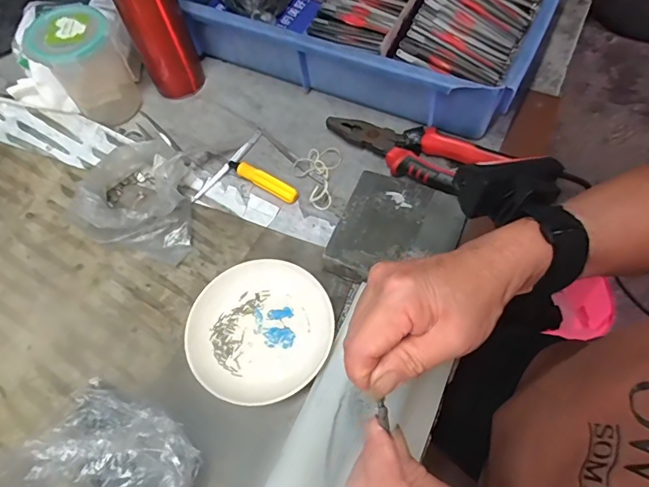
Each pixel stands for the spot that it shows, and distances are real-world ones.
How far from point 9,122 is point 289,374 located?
45.0 cm

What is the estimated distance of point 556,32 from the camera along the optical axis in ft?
1.803

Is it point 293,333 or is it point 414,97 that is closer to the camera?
point 293,333

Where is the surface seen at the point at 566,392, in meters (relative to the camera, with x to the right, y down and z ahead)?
(0.156, 0.096, 0.293)

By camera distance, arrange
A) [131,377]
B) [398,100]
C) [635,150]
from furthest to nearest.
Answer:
[635,150] > [398,100] > [131,377]

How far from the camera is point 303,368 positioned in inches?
14.48

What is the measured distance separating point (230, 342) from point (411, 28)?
1.179 ft

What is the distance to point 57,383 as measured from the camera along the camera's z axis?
388mm

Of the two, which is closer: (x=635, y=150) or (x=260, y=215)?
(x=260, y=215)

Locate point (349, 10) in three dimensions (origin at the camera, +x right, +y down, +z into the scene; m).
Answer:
(0.030, -0.283, 0.559)

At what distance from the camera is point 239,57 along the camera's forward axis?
0.555 metres

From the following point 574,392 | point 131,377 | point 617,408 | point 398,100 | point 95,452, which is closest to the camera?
point 617,408

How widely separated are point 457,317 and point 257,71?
0.431m

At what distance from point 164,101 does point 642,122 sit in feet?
4.391

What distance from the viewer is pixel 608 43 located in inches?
59.50

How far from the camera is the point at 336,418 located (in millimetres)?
347

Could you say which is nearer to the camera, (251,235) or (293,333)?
(293,333)

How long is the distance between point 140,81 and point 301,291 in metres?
0.351

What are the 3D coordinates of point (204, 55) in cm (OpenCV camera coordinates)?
(-14.9, -23.4, 57.5)

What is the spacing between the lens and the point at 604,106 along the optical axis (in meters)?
1.352

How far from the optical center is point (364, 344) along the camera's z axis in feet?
0.788

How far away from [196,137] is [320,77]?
5.98 inches

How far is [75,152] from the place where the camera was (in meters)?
0.512
